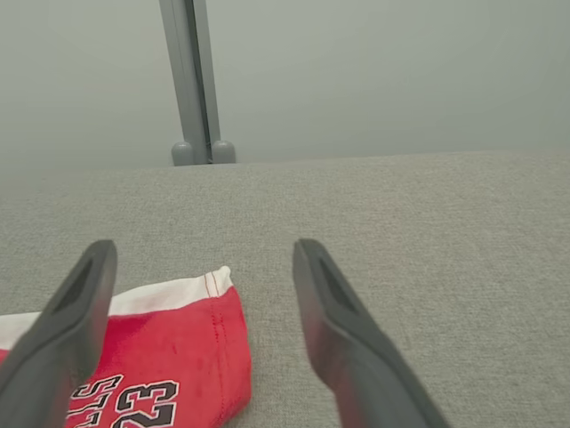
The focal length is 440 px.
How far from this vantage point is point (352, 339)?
8.2 centimetres

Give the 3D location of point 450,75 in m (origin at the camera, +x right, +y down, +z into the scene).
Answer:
(0.238, -0.204, 0.702)

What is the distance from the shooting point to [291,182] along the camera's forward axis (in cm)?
40.0

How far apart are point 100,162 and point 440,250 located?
0.65 m

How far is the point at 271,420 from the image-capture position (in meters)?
0.21

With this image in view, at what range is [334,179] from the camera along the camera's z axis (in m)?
0.41

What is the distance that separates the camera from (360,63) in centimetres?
68.6

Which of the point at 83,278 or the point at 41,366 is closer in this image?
the point at 41,366

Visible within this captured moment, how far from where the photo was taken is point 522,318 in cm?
26.6

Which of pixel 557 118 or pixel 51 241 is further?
pixel 557 118

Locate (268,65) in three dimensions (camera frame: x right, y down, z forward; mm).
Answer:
(-27, -228, 682)

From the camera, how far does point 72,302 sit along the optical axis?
0.08 metres

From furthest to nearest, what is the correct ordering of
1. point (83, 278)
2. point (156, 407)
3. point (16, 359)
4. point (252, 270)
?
point (252, 270), point (156, 407), point (83, 278), point (16, 359)

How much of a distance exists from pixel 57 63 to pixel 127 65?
0.389ft

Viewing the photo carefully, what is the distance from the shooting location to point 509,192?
379 mm

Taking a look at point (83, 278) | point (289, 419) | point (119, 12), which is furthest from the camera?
point (119, 12)

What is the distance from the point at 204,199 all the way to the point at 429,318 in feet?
0.65

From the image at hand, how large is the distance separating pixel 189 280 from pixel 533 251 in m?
0.22

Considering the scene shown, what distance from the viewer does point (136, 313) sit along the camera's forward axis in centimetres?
24.5

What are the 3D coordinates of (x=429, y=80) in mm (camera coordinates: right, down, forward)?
(211, -199, 705)

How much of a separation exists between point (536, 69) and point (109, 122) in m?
0.66

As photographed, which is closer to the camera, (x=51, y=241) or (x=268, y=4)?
(x=51, y=241)

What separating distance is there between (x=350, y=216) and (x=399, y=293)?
0.277 feet
